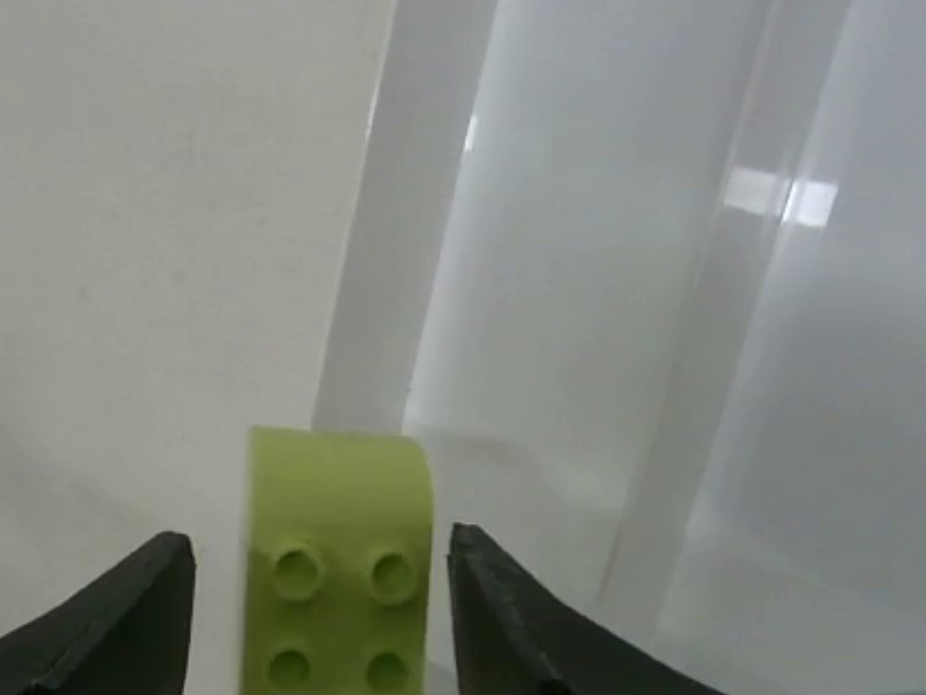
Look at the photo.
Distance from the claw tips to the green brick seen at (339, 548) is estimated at 4 mm.
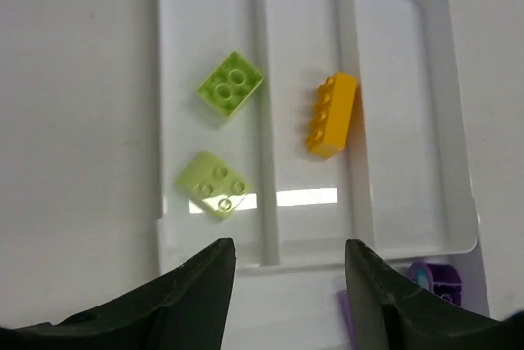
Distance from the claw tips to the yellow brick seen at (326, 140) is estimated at 168 mm.
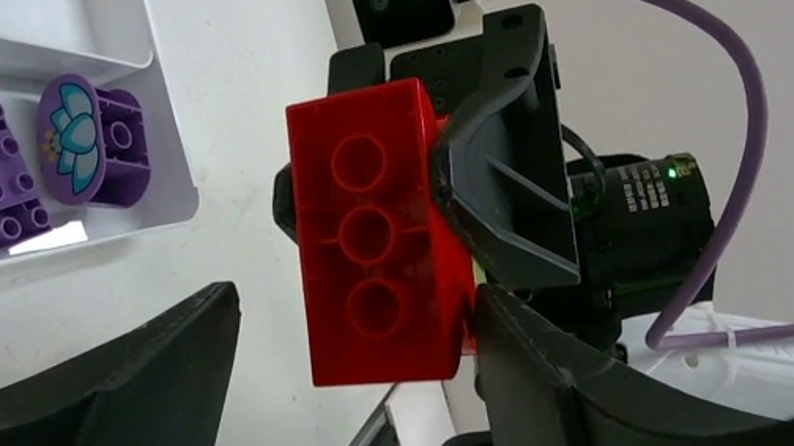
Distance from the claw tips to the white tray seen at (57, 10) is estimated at 280 mm.
